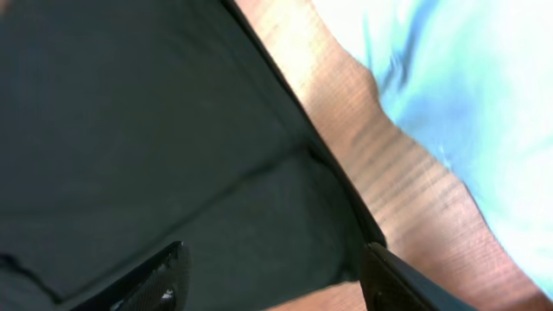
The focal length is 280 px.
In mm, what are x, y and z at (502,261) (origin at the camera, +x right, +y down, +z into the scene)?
(168, 79, 204)

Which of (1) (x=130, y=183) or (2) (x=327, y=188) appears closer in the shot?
(2) (x=327, y=188)

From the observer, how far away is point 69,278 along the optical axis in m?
0.334

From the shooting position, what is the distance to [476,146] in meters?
0.181

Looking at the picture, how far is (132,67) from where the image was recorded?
0.735 ft

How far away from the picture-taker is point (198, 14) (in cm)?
19.8

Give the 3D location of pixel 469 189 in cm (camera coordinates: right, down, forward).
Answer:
(13.5, 2.4, 19.2)

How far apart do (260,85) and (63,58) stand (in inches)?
6.91

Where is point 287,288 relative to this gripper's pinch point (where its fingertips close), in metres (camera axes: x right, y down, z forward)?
(0.013, 0.090, 0.165)

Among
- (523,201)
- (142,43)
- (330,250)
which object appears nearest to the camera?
(523,201)

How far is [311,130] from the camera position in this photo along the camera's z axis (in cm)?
20.6

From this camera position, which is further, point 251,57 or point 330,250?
point 330,250

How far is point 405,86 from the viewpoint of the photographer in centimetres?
17.1

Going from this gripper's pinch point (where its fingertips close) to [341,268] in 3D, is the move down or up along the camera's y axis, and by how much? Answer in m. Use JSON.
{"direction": "down", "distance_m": 0.062}

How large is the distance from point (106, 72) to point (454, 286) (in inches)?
13.01

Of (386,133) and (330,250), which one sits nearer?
(386,133)

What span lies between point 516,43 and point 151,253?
337 millimetres

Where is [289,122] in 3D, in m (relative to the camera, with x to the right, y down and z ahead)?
(0.012, -0.024, 0.208)

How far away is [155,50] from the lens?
0.215m

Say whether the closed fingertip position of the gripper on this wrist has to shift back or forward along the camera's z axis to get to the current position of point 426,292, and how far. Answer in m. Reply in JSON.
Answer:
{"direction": "back", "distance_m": 0.035}

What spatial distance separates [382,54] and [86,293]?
1.328 feet

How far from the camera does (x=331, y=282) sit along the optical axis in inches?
9.69

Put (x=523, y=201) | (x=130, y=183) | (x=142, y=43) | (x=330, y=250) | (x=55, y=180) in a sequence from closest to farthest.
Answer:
(x=523, y=201) → (x=142, y=43) → (x=330, y=250) → (x=130, y=183) → (x=55, y=180)

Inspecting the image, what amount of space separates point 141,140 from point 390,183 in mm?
208

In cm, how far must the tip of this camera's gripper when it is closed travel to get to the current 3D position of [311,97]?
13.1

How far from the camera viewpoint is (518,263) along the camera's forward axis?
20.1 centimetres

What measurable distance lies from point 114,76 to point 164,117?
0.054 meters
